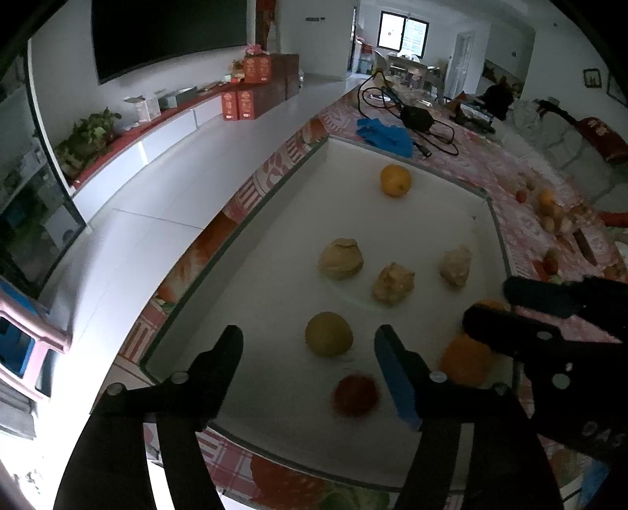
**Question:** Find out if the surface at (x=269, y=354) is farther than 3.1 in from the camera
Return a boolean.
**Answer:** True

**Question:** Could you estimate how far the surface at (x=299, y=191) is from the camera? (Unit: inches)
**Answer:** The surface at (x=299, y=191) sits about 8.9 in away.

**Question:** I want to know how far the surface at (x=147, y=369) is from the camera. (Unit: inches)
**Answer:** Maybe 3.7 in.

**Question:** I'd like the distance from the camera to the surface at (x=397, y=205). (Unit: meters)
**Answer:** I'd say 0.229 m.

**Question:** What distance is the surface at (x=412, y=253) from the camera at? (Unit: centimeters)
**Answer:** About 19.0 cm.

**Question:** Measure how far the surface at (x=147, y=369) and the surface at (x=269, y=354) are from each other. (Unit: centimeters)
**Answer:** My estimate is 7.0 cm.

